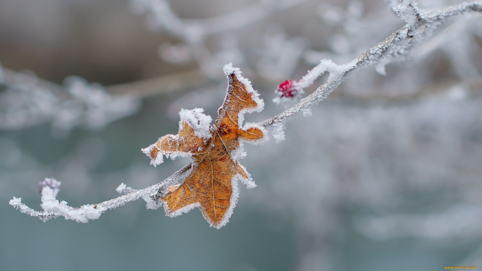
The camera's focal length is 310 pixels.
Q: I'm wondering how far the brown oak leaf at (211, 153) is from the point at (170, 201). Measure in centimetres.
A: 2.2 centimetres
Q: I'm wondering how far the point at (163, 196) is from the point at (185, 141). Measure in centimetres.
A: 2.0 centimetres
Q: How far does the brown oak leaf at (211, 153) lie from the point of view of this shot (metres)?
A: 0.102 metres
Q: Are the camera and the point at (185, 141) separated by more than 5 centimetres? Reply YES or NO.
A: YES
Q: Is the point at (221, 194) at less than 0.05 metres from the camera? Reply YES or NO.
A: NO
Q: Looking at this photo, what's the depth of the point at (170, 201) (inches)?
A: 4.1 inches
